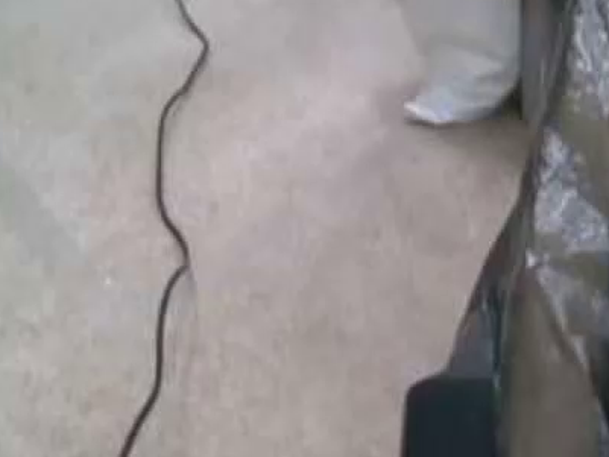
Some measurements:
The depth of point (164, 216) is 40.0 in.
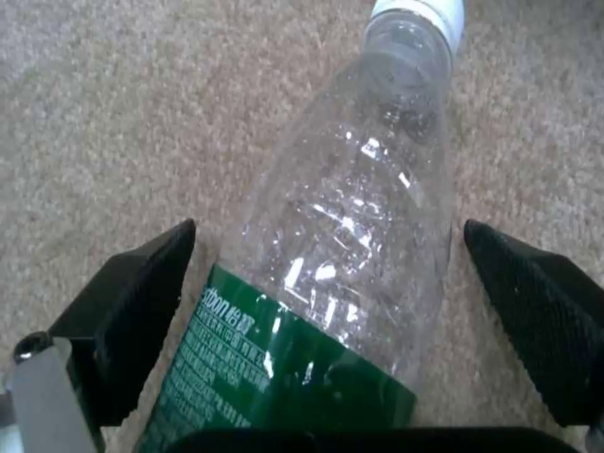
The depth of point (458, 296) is 4.6 in.
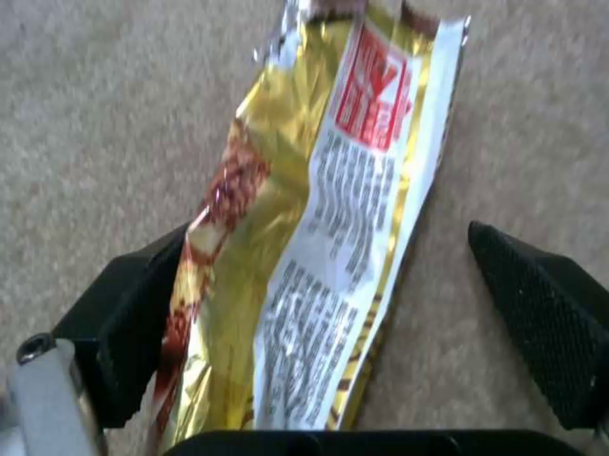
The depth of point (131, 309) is 3.2 in.
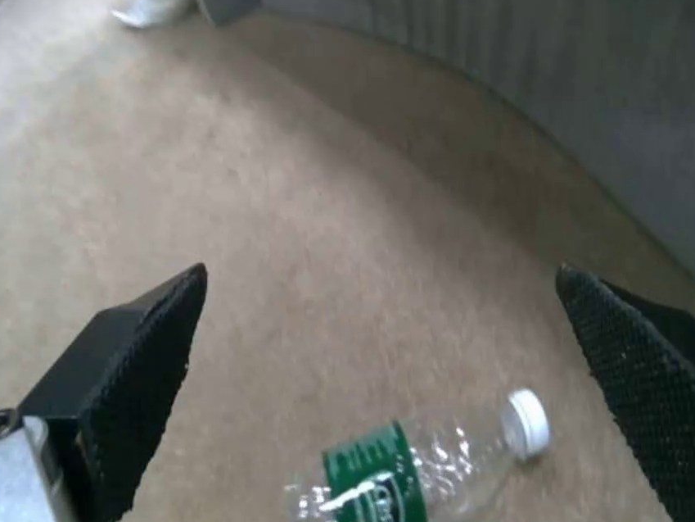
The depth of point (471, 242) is 15.0 in.
